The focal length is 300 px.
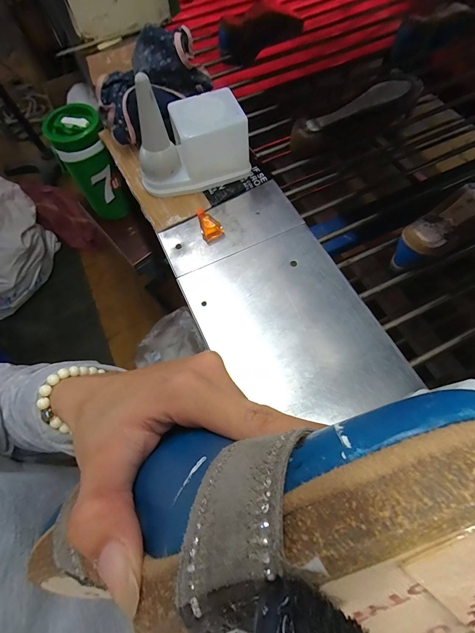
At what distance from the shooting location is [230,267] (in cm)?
48.2

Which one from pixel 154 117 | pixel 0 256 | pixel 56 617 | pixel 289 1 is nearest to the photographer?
pixel 56 617

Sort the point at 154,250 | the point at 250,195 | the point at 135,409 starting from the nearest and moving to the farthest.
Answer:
the point at 135,409 → the point at 250,195 → the point at 154,250

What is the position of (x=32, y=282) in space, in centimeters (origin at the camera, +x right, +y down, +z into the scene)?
(-89.6, -14.9, 129.4)

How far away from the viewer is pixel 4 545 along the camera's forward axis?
0.182 metres

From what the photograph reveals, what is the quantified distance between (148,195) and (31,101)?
203.9 centimetres

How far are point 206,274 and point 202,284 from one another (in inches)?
0.68

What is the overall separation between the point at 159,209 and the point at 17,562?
1.609ft

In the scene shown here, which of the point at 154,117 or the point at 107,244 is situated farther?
the point at 107,244

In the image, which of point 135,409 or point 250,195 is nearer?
point 135,409

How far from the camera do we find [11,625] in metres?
0.171

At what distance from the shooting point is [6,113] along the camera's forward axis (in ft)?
5.668

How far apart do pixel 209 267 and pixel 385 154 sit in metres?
0.479

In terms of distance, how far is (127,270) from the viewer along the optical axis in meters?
1.427

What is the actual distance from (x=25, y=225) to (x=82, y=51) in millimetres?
712

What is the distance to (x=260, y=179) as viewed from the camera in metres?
0.549

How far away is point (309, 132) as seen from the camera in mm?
591

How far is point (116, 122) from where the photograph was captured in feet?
1.792

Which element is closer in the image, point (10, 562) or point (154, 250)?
point (10, 562)

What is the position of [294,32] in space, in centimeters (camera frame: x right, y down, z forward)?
(16.2, -79.9, 83.3)

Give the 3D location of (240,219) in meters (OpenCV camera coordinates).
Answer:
(0.005, -0.170, 0.519)

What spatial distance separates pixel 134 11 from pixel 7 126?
5.193 ft

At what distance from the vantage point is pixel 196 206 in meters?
0.531
